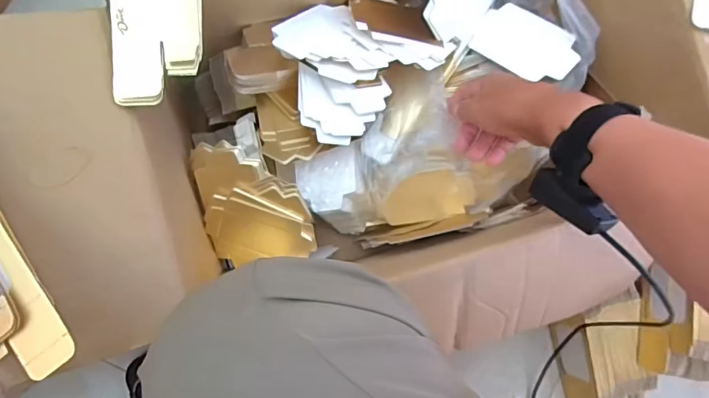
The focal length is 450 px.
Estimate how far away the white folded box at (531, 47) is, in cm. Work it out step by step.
Endpoints: (478, 22), (571, 70)
Real size ≈ 12.4 cm
Size in the image = √((571 − 478)² + (70 − 22)²) = 105 px
Depth = focal length × real size ÷ size in the image = 450 × 12.4 ÷ 105 = 53.1 cm
